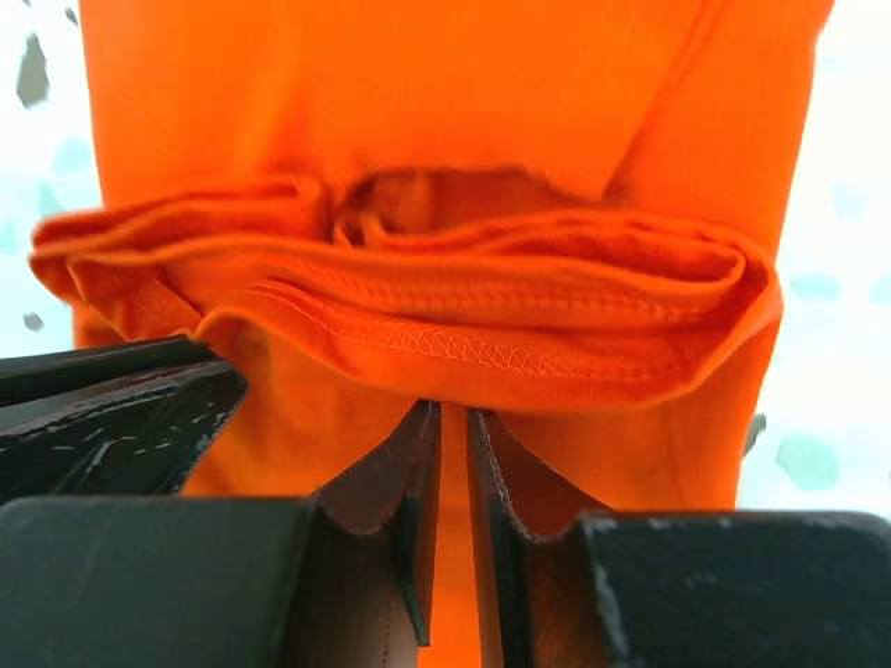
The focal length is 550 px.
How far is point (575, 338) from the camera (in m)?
0.139
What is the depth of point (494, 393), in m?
0.138
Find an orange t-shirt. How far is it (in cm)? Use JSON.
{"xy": [508, 208], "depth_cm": 14.5}
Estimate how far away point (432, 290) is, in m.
0.141
